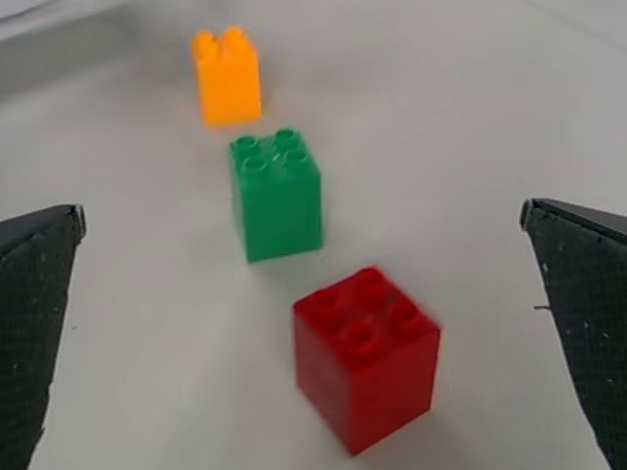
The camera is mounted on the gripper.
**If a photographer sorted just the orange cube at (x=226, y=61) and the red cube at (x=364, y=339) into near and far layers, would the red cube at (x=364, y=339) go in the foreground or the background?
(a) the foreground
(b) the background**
a

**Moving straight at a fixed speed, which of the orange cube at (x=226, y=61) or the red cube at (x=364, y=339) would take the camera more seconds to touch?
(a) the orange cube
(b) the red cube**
a

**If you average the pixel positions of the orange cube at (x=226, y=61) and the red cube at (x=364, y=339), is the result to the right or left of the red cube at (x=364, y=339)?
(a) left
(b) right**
a

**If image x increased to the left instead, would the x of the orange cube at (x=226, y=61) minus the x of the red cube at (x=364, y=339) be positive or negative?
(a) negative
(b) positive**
b

